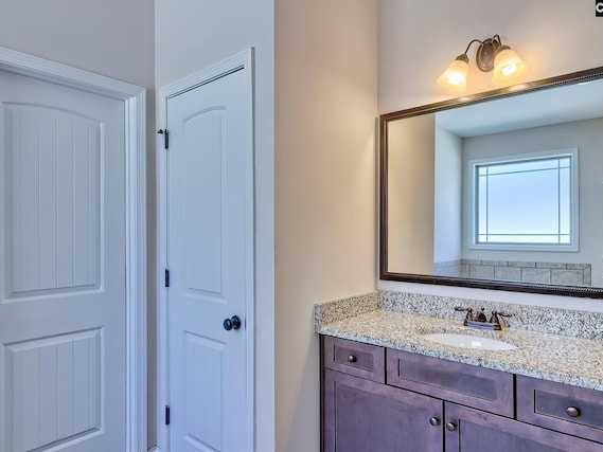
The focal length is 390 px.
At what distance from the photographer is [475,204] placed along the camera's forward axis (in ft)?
6.36

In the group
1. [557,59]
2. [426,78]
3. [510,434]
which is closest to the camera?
[510,434]

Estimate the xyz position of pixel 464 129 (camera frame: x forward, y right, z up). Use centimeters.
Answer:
(195, 81, 48)

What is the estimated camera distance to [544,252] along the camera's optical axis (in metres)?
1.74

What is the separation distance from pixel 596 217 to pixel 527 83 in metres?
0.64

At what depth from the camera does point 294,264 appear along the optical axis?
168 centimetres

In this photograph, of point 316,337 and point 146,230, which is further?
point 146,230

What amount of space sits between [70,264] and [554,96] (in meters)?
2.39

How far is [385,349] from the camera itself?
1602 millimetres

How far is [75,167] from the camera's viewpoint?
195 cm

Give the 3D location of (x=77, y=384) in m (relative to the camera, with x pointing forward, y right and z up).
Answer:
(1.95, -1.15, -0.82)

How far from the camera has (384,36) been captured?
2.17 m

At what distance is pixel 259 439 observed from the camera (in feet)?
5.40

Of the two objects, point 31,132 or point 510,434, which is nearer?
point 510,434

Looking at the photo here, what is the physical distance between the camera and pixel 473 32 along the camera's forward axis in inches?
74.0

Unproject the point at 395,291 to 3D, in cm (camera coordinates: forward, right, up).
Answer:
(212, 51, -36)

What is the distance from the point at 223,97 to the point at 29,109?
921 mm

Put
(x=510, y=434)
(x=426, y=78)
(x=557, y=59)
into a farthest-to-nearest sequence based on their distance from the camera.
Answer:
1. (x=426, y=78)
2. (x=557, y=59)
3. (x=510, y=434)

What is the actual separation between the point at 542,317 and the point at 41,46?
2582 mm

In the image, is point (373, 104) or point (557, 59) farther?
point (373, 104)

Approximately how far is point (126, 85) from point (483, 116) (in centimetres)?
185

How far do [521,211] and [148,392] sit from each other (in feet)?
7.11

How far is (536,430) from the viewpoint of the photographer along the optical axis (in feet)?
4.17
